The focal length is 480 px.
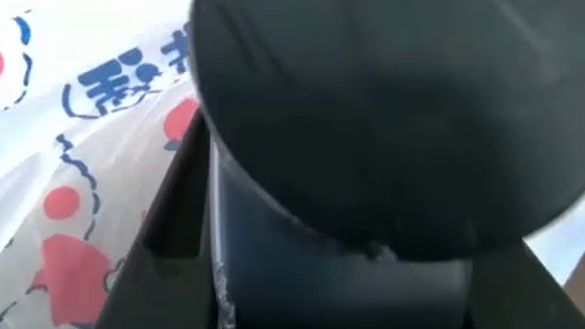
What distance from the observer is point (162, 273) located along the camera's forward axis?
0.266ft

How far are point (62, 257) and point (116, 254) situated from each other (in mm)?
26

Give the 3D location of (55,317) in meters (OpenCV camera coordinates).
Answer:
(-0.111, 0.072, 0.222)

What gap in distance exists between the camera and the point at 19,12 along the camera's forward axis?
129 millimetres

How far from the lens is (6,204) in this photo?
0.21 m

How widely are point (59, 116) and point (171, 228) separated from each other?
0.13m

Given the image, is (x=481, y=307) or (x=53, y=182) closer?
(x=481, y=307)

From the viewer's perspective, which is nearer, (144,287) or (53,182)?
(144,287)

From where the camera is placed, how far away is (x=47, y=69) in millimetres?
137

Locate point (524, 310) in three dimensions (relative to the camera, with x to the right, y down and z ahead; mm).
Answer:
(36, 23, 79)

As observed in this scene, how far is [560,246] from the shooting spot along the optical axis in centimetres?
19.9

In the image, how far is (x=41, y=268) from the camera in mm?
227

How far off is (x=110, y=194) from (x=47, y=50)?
4.73 inches

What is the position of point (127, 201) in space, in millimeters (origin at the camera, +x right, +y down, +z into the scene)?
(-85, 19, 243)

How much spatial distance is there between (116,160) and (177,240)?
0.17 meters

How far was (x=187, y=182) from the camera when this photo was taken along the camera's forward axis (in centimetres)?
9.4

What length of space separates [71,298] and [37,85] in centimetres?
12.9

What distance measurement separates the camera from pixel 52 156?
0.699 feet

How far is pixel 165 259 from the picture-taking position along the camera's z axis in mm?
84
